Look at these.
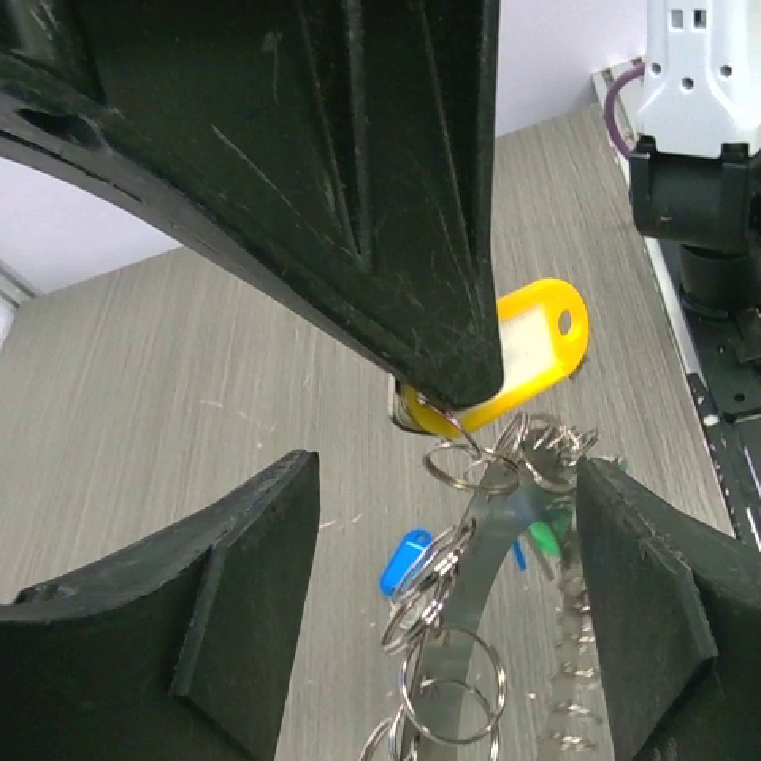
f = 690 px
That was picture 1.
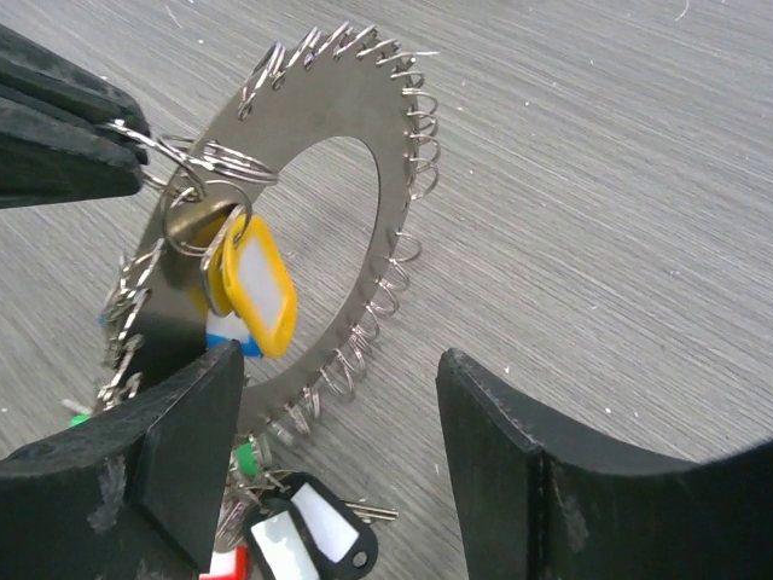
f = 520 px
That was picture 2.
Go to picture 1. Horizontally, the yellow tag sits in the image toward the right.
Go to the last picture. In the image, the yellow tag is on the left.
